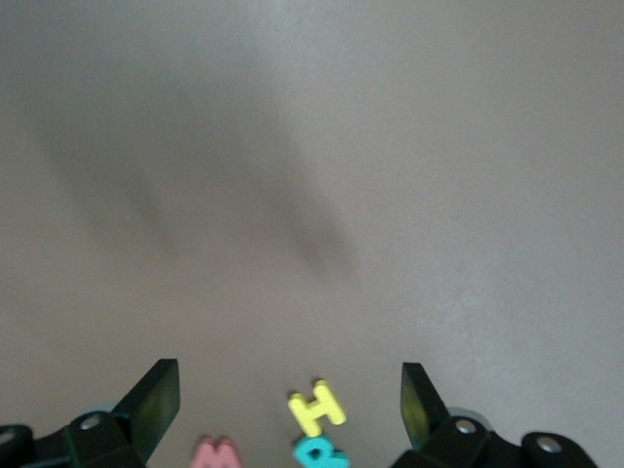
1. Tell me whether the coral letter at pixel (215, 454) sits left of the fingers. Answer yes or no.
Yes.
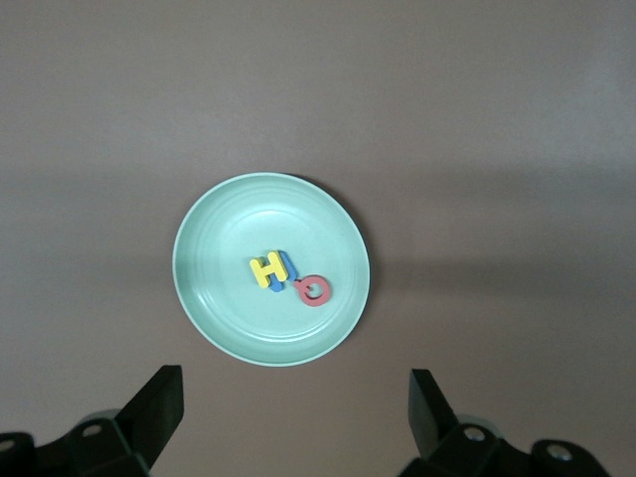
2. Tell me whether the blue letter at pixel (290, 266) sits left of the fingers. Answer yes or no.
Yes.
